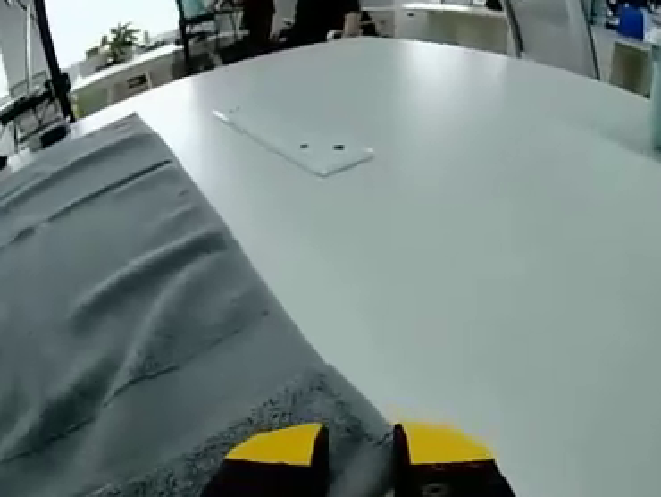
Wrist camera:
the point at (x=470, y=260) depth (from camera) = 19.5 centimeters
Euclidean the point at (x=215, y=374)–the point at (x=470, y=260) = 14.2 centimeters
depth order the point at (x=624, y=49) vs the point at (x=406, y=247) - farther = The point at (x=624, y=49)
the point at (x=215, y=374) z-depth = 15.5 centimeters
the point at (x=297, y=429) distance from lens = 10.1 centimeters
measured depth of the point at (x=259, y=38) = 218.9 centimeters
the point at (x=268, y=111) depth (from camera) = 44.8 centimeters
